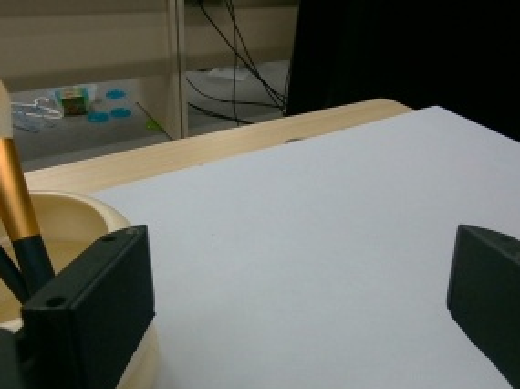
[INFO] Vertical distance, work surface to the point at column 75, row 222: 0.084 m
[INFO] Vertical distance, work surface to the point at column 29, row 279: 0.077 m
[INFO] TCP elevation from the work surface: 0.142 m
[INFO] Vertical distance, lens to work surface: 0.217 m
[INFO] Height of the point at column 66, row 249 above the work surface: 0.066 m
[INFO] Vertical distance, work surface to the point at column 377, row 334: 0.000 m
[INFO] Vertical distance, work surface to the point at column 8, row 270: 0.079 m
